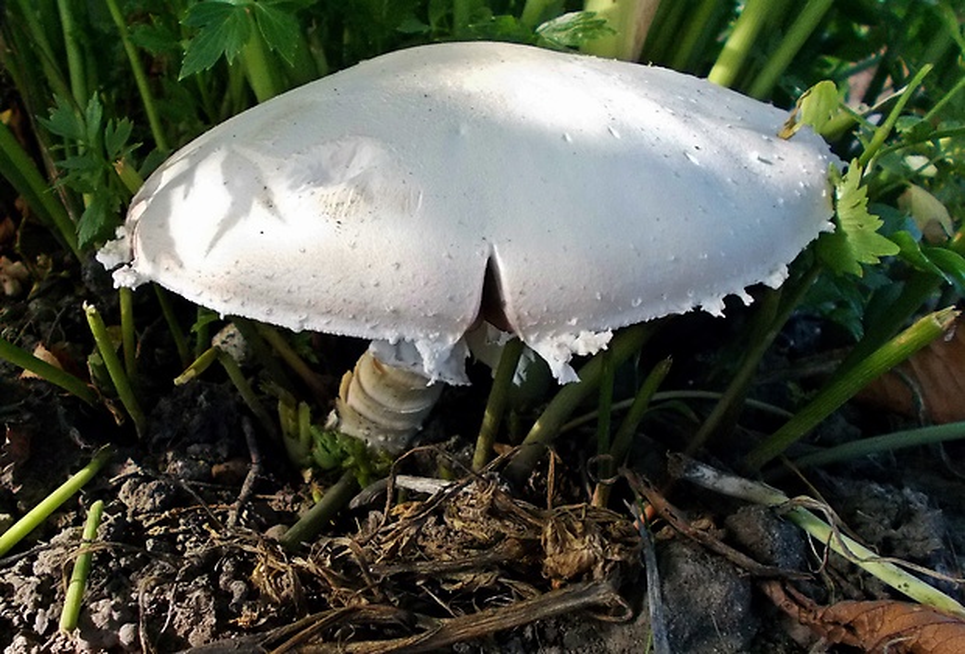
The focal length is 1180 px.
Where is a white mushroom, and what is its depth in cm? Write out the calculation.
Location: (483, 204)
Edge pixels: (109, 248), (825, 186)
Apparent size = √((825 - 109)² + (248 - 186)²) = 719 px
Physical size ≈ 13.3 cm
Depth = focal length × physical size / apparent size = 1180 × 13.3 / 719 = 21.8 cm
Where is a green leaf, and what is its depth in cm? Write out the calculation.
Location: (853, 228)
Edge pixels: (853, 161), (855, 274)
Apparent size = √((855 - 853)² + (274 - 161)²) = 113 px
Physical size ≈ 2.3 cm
Depth = focal length × physical size / apparent size = 1180 × 2.3 / 113 = 24.0 cm
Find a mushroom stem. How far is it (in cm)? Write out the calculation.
Location: (383, 404)
Edge pixels: (335, 402), (435, 404)
Apparent size = √((435 - 335)² + (404 - 402)²) = 100 px
Physical size ≈ 2.4 cm
Depth = focal length × physical size / apparent size = 1180 × 2.4 / 100 = 28.3 cm
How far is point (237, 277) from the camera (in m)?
0.22
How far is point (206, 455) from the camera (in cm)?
28.8
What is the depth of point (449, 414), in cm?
30.4
